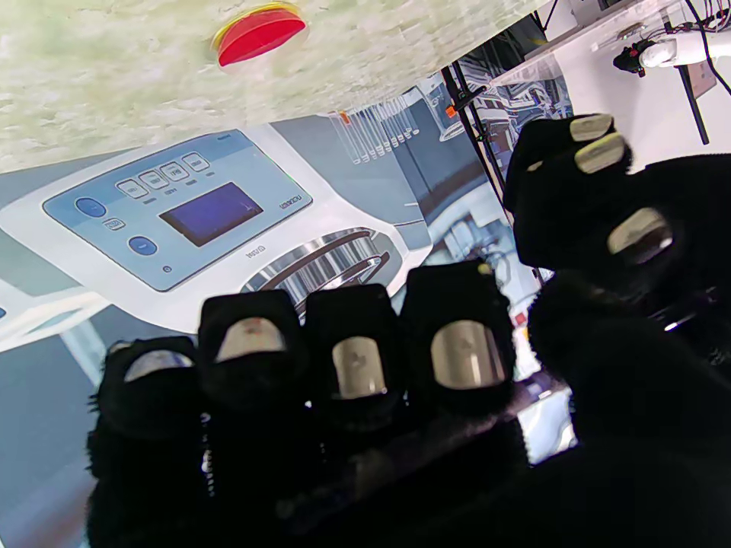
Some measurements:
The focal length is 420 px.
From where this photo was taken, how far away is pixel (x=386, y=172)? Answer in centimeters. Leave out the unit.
94.3
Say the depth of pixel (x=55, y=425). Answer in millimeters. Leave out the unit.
411
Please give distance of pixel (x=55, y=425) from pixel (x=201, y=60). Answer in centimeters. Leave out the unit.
38.0
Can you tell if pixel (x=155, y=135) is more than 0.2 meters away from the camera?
Yep.
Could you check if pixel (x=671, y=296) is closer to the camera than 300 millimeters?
Yep.
